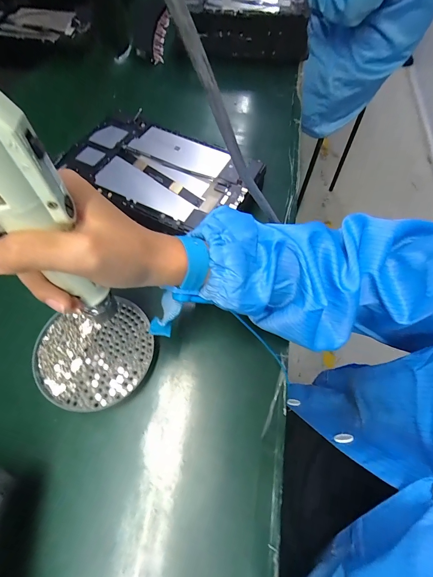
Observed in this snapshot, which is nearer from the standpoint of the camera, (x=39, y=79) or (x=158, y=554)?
(x=158, y=554)

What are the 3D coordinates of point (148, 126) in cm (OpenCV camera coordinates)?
(-9.7, -23.0, 42.7)

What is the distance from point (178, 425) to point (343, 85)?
0.993 metres

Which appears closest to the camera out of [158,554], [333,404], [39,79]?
[158,554]

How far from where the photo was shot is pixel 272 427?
29.1cm

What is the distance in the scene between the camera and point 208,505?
10.20 inches

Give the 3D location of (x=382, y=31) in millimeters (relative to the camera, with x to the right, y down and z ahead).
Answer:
(423, -656, 765)

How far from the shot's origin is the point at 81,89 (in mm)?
631

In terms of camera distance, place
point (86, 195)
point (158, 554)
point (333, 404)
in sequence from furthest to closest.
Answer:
1. point (333, 404)
2. point (158, 554)
3. point (86, 195)

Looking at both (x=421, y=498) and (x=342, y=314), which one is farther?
(x=342, y=314)

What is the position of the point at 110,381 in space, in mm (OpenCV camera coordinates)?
(-104, 91, 292)

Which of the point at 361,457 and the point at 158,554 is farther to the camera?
the point at 361,457

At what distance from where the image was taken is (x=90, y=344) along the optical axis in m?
0.308

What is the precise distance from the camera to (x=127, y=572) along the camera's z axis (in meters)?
0.239

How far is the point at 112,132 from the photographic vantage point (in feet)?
1.370

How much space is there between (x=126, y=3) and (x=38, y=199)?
0.679 metres

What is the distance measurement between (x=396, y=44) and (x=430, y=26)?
0.108m

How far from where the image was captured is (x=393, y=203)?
4.870ft

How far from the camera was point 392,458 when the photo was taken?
25.9cm

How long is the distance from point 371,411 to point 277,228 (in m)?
0.220

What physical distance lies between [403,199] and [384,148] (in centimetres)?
34.1

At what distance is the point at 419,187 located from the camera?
1437mm

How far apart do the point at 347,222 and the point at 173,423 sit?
268mm
